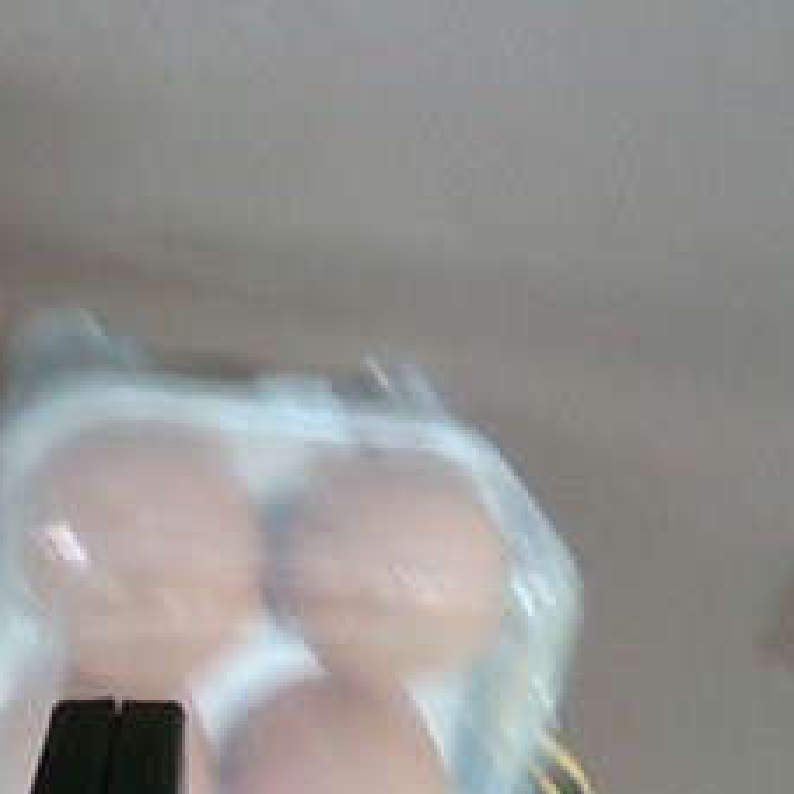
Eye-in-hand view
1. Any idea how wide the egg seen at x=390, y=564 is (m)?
~0.041 m.
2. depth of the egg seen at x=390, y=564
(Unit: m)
~0.236 m.
